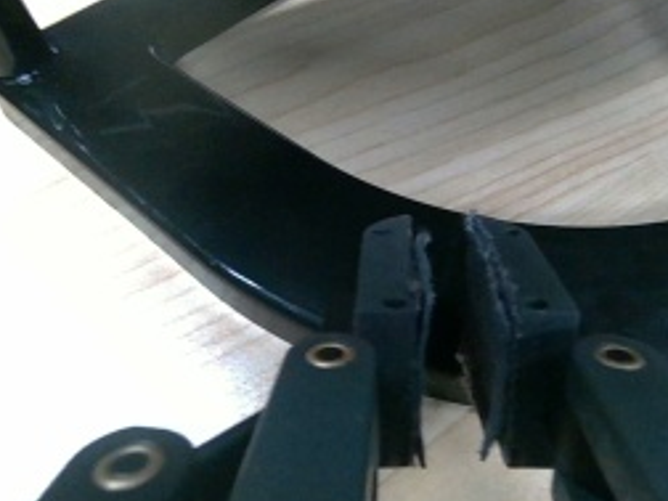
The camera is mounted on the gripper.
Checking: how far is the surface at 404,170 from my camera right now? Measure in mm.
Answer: 152 millimeters
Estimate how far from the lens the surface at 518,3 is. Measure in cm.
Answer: 19.3 centimeters
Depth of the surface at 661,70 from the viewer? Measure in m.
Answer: 0.167 meters
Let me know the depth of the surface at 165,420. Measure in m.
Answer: 0.120 meters
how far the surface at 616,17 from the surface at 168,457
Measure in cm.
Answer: 19.4 centimeters
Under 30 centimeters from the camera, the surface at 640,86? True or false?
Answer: True
